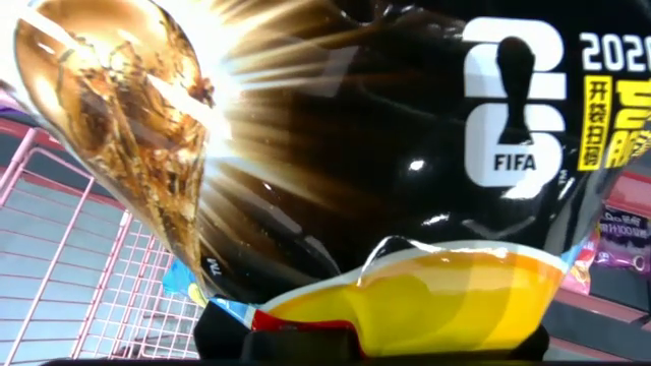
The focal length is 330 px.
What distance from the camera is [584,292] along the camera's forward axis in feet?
2.23

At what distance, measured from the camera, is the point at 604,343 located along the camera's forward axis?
0.92 metres

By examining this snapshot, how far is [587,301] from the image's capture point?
0.70m

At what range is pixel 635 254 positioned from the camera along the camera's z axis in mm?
703
